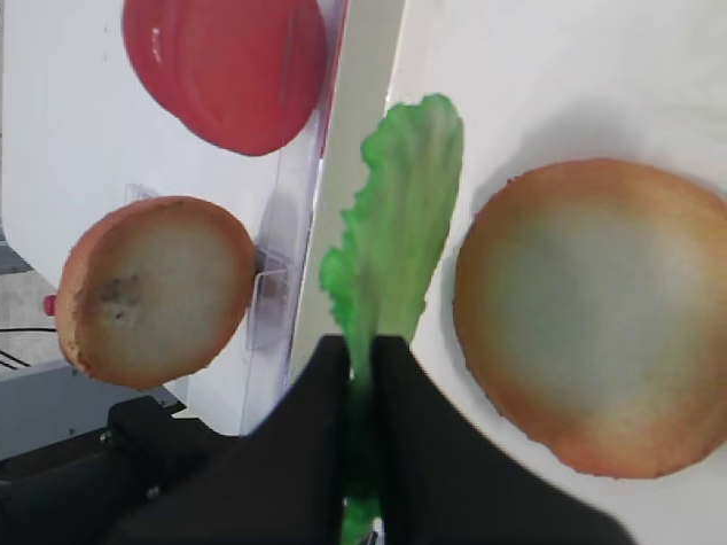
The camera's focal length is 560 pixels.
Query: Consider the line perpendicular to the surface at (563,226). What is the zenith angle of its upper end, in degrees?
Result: 4
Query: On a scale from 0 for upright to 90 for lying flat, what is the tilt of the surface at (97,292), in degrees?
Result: 6
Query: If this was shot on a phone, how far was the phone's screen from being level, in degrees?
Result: 42
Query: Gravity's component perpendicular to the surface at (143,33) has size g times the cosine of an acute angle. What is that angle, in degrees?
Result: 15
